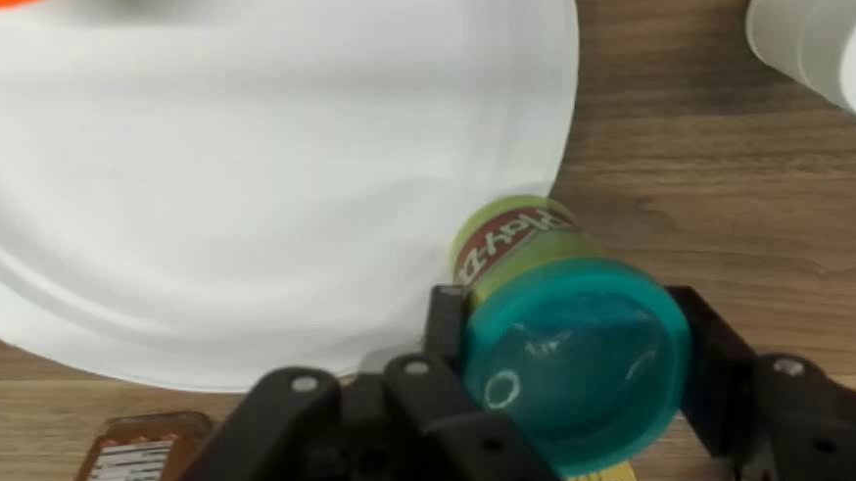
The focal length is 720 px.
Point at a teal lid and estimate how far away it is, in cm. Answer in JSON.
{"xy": [576, 364], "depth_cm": 15.2}
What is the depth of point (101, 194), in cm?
23.8
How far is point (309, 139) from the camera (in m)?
0.231
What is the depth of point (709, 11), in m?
0.216
